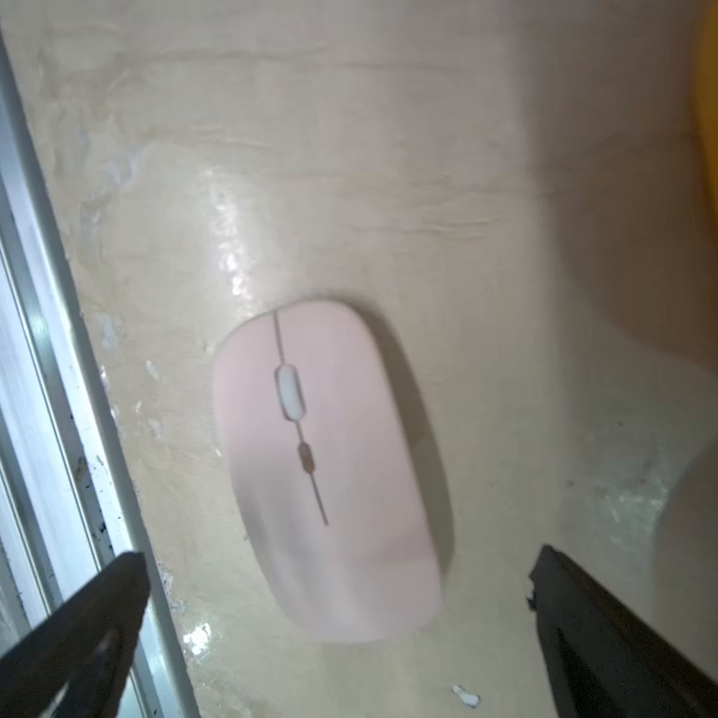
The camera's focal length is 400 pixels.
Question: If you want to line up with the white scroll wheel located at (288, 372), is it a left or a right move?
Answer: left

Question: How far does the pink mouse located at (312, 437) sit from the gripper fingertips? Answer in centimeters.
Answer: approx. 4.3 cm

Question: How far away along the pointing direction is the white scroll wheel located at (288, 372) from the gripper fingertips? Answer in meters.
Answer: approx. 0.049 m

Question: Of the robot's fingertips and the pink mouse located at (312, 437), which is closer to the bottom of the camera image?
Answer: the robot's fingertips

